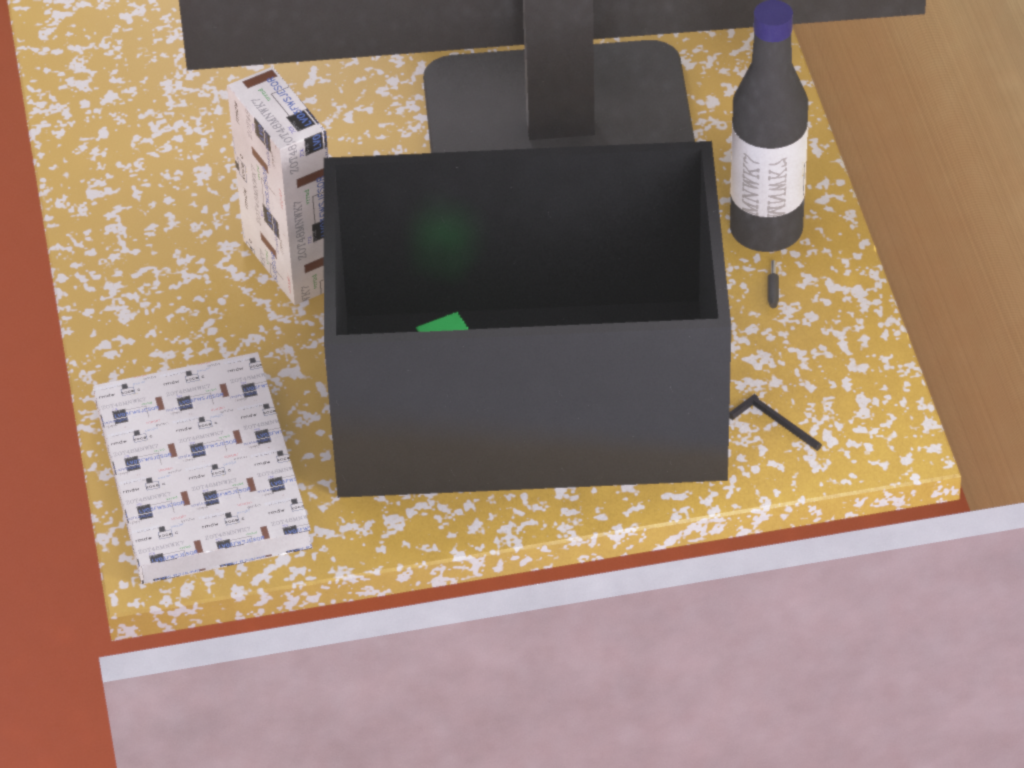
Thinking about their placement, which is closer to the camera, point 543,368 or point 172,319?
point 543,368

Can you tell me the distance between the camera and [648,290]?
306.0 centimetres

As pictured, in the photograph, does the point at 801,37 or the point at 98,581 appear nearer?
the point at 98,581

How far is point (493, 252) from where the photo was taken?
302.3cm

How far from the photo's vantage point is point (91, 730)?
141.82 inches

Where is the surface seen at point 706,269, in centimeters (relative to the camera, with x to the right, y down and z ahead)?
(15.0, -8.8, 295.1)

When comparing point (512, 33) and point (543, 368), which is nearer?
point (543, 368)

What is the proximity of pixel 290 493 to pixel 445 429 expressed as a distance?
13.1 cm

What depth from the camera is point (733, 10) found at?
3.145 meters

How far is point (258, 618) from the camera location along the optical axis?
3.691m

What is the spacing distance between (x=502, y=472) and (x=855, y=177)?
1210mm

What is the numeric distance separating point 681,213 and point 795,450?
20.7 cm

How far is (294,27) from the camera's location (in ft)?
10.227

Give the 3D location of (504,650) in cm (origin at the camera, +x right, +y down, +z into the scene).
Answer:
(-0.5, 16.7, 240.5)

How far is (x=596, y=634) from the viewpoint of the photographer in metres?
2.412

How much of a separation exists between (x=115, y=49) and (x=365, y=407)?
57.8cm

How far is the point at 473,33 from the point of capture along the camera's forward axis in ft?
10.297
